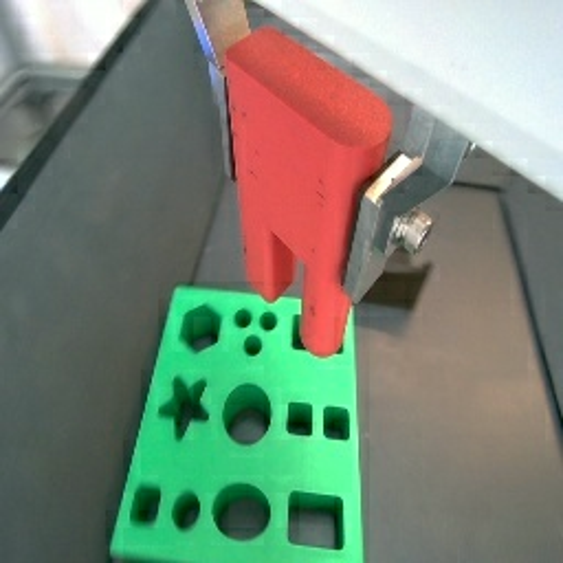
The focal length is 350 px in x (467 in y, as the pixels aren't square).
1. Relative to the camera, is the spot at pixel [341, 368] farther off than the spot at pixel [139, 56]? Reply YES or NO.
NO
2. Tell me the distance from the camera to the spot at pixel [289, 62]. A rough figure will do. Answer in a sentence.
From the viewpoint of this photo, the spot at pixel [289, 62] is 12 centimeters away.
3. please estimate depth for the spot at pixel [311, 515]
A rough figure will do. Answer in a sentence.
The spot at pixel [311, 515] is at a depth of 37 centimeters.
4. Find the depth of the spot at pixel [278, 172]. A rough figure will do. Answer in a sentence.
The distance between the camera and the spot at pixel [278, 172] comes out to 13 centimeters.
